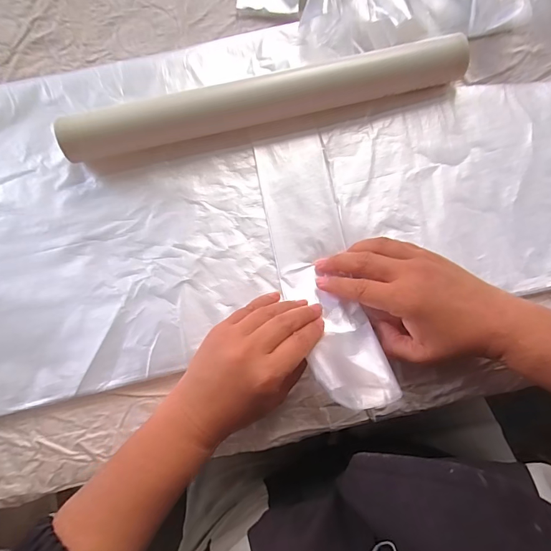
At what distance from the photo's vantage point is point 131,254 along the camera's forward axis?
1.122ft

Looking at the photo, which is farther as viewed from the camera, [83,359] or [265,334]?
[83,359]

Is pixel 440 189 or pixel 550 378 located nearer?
pixel 550 378

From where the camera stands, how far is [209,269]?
13.24 inches

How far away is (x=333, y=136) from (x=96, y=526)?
35.1 centimetres

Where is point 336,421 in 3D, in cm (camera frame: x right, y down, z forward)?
(5.1, 12.2, 32.3)

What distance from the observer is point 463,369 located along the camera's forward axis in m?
0.327

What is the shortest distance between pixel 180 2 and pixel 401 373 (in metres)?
0.423

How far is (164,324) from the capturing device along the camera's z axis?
12.89 inches

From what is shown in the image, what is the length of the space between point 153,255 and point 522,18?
0.392 m

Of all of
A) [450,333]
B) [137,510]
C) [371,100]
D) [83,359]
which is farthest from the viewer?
[371,100]

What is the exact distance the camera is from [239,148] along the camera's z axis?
0.361 meters

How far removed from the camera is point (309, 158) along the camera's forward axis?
0.357 m

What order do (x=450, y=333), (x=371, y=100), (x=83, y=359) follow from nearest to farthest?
1. (x=450, y=333)
2. (x=83, y=359)
3. (x=371, y=100)

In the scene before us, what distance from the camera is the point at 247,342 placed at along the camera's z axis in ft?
0.876

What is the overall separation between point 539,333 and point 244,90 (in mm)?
313

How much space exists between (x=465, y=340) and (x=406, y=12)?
30.1 centimetres

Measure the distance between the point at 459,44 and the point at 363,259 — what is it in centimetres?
21.2

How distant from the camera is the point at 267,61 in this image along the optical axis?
37.5cm

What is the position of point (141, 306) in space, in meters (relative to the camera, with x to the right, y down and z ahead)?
(-0.115, 0.027, 0.331)

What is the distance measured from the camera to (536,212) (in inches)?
13.33

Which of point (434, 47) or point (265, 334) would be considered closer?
point (265, 334)

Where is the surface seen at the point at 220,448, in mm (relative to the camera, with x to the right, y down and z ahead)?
(-46, 145, 324)
